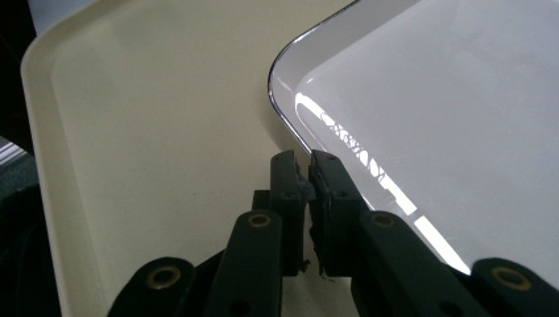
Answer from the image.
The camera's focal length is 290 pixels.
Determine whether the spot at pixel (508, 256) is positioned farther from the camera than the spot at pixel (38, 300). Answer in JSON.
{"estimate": false}
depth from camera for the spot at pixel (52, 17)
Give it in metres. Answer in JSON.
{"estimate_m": 0.220}
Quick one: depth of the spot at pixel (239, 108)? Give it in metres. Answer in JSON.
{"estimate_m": 0.151}
